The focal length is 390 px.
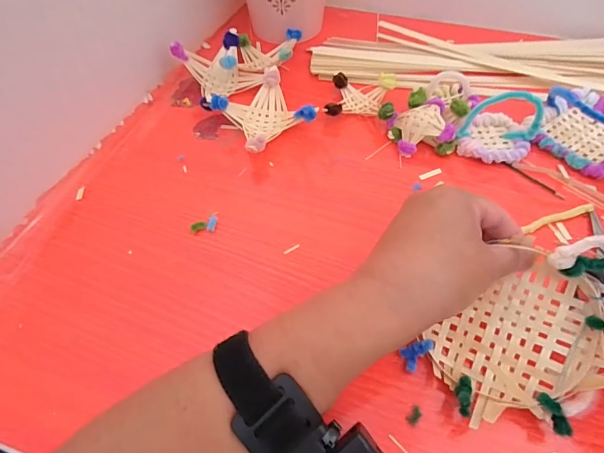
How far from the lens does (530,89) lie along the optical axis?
429 millimetres

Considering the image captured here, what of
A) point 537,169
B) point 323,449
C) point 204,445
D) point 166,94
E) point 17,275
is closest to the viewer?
point 204,445

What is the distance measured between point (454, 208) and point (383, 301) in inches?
2.89

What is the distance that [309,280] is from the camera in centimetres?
30.9

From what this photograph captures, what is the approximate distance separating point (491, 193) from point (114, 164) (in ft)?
1.195

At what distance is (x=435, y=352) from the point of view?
10.67 inches

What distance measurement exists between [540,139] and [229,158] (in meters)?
0.308

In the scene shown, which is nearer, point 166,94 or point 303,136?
point 303,136

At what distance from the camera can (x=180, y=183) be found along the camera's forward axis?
1.221 feet

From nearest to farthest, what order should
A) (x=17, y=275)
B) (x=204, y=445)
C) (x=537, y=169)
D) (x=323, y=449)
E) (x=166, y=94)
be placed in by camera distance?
(x=204, y=445) → (x=323, y=449) → (x=17, y=275) → (x=537, y=169) → (x=166, y=94)

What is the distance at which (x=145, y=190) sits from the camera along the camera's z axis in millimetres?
369

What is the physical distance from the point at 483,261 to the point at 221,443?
0.548ft

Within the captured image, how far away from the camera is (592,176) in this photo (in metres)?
0.358

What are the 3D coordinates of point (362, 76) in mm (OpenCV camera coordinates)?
(70, -175, 453)

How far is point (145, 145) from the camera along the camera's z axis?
0.402 meters

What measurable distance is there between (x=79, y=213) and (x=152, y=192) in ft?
0.218

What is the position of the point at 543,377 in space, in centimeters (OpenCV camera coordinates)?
(15.4, 9.6, 24.8)

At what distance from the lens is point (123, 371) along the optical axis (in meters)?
0.273

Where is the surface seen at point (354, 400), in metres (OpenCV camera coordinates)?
(0.035, 0.116, 0.260)

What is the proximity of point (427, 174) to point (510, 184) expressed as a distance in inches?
2.96

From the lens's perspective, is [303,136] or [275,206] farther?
[303,136]

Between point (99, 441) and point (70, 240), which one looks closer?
point (99, 441)

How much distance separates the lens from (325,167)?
0.383 m
